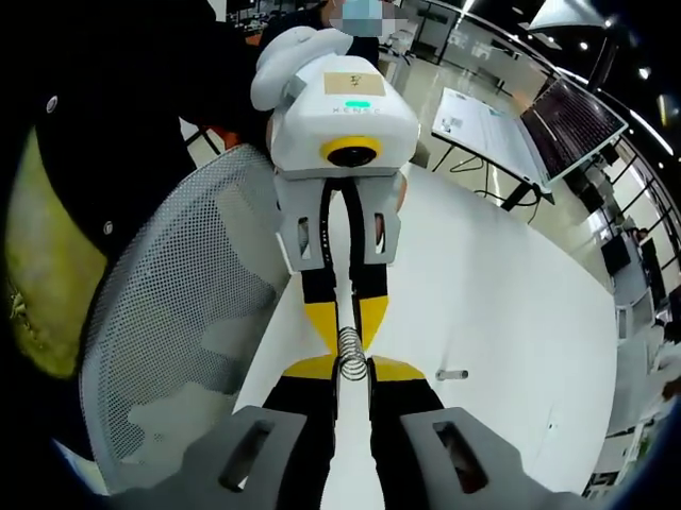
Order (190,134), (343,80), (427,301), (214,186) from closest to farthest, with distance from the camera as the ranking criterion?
(343,80)
(214,186)
(427,301)
(190,134)

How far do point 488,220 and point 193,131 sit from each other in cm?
232.8

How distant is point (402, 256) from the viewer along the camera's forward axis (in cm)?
34.9

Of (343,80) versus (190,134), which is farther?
(190,134)

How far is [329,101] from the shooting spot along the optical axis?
0.237 feet

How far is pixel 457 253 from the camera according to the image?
37.0 centimetres

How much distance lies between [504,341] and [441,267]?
0.595ft

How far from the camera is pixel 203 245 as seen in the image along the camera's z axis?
20.2 cm

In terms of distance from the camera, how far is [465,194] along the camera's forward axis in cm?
45.1

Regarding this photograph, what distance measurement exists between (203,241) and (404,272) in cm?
27.6

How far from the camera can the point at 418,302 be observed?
318 mm

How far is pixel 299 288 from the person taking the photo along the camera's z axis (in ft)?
0.989

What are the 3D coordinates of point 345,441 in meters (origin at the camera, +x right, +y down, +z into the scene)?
(-0.006, 0.228, 0.214)

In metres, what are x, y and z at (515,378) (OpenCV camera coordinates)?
(0.290, 0.210, 0.273)

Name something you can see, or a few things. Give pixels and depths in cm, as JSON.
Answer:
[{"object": "spring", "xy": [351, 362], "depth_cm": 12.3}]

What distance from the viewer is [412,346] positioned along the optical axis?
0.935 ft

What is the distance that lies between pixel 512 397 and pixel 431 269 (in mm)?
283
